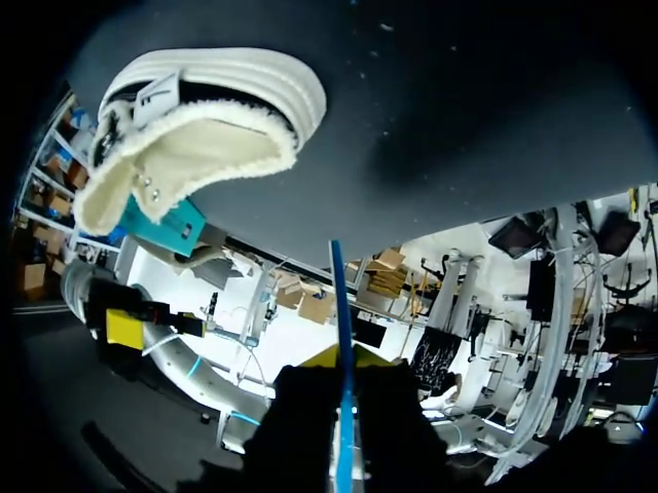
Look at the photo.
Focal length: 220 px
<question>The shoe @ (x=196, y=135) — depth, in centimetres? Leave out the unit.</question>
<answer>12.0</answer>
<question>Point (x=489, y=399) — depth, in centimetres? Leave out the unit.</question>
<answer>335.5</answer>
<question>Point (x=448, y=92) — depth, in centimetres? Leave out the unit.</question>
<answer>7.2</answer>
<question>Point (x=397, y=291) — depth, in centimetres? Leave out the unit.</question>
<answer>312.9</answer>
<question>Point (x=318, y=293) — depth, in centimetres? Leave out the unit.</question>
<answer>171.6</answer>
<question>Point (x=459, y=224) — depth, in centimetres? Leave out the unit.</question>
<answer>18.3</answer>
